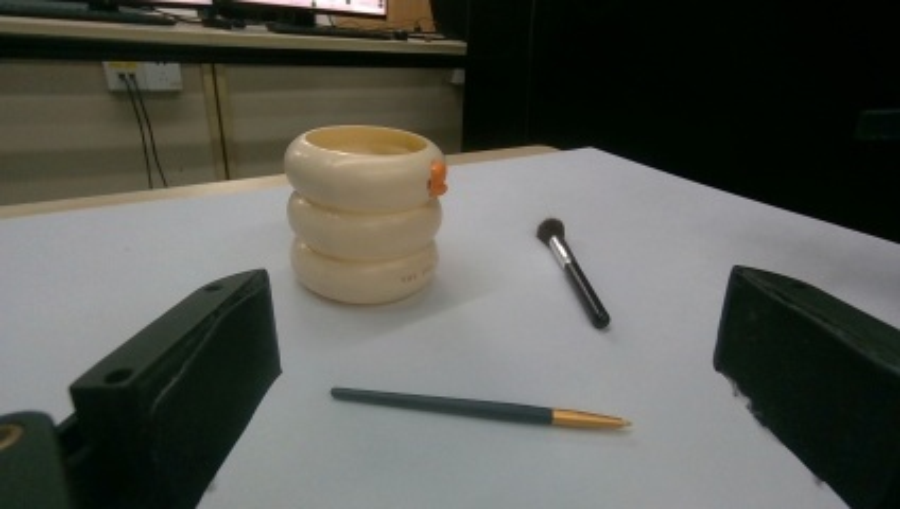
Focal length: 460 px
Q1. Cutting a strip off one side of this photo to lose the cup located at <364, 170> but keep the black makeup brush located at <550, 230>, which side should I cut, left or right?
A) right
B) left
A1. B

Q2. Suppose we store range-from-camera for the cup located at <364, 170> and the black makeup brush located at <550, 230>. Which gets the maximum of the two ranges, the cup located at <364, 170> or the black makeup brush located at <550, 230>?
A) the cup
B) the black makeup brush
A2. B

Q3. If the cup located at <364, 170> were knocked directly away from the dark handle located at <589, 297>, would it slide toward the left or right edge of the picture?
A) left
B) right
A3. A

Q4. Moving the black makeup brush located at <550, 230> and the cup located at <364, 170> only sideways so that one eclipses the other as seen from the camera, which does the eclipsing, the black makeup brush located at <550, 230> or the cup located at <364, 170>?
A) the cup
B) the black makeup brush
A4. A

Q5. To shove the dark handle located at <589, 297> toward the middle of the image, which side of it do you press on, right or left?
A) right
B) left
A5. A

